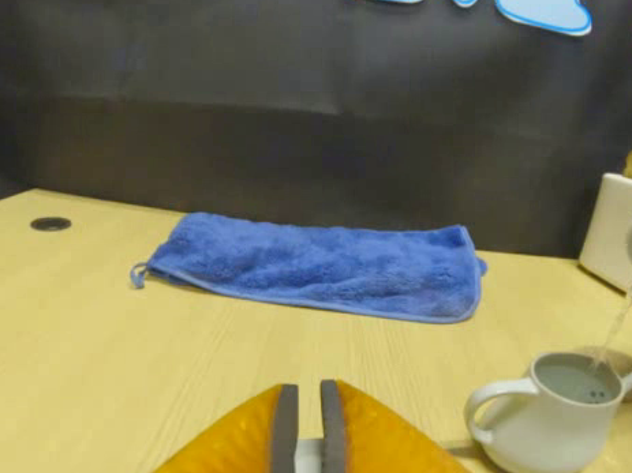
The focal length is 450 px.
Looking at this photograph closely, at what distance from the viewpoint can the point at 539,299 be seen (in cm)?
49.3

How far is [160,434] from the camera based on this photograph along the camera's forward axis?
221 mm

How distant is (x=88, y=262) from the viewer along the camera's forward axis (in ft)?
1.442

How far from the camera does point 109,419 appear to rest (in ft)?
0.729

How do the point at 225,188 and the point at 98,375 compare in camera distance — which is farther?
the point at 225,188

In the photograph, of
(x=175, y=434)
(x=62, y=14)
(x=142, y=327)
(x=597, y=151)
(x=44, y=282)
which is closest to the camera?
(x=175, y=434)

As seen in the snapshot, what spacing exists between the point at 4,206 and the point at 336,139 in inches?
21.50

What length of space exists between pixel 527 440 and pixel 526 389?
0.039 m

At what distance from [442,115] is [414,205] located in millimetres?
159

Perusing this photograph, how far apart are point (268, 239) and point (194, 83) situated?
0.302 metres

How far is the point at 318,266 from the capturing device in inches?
18.00

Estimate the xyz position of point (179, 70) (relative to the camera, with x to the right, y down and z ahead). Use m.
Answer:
(-0.203, -0.278, 0.574)

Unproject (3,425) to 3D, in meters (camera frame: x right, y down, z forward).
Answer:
(-0.183, 0.136, 0.184)

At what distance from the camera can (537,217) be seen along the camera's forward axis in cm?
63.6

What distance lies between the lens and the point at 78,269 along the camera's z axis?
415 millimetres

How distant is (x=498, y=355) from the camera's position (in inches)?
14.13

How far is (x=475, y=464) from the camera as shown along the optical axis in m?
0.223

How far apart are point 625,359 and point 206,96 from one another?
25.86 inches

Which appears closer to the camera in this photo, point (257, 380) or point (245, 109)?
point (257, 380)

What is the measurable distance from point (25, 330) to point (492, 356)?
400mm

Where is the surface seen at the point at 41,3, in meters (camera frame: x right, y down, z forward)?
(-0.447, -0.417, 0.496)

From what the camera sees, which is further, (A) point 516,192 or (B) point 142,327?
(A) point 516,192

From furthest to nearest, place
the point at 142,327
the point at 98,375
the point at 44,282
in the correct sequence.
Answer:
the point at 44,282, the point at 142,327, the point at 98,375
